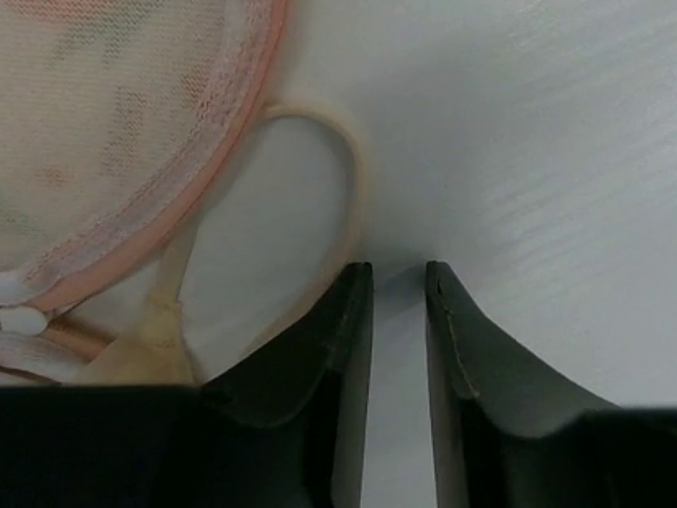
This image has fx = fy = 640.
Query: I want to know how far the spot at pixel (223, 310) is from the camera.
(1) 4.9 centimetres
(2) 2.7 centimetres
(3) 15.8 centimetres
(4) 8.8 centimetres
Result: (3) 15.8 centimetres
Query: I want to know how far the spot at pixel (343, 300) is from the camera.
(1) 23.8 centimetres
(2) 47.7 centimetres
(3) 11.8 centimetres
Result: (3) 11.8 centimetres
Query: I want to know how far the spot at pixel (292, 77) is from the camera.
(1) 13.0 centimetres
(2) 7.6 centimetres
Result: (1) 13.0 centimetres
Query: I want to know how far the spot at pixel (61, 40) is from the camera.
(1) 13.1 centimetres
(2) 38.8 centimetres
(3) 22.6 centimetres
(4) 66.8 centimetres
Result: (1) 13.1 centimetres
Query: I want to know how far the spot at pixel (418, 246) is from the camera.
(1) 14.6 centimetres
(2) 8.0 centimetres
Result: (1) 14.6 centimetres
Query: I want to know how far the spot at pixel (451, 308) is from the camera.
(1) 11.2 centimetres
(2) 5.5 centimetres
(3) 2.7 centimetres
Result: (1) 11.2 centimetres
Query: Could you tell me how far apart the spot at pixel (343, 300) and the spot at pixel (61, 40) really are?
(1) 7.8 centimetres
(2) 12.5 centimetres
(3) 31.5 centimetres
(4) 19.8 centimetres
Result: (1) 7.8 centimetres
Query: What's the distance to the spot at pixel (535, 169) from the camera position?
(1) 7.9 centimetres
(2) 13.5 centimetres
(3) 23.0 centimetres
Result: (2) 13.5 centimetres
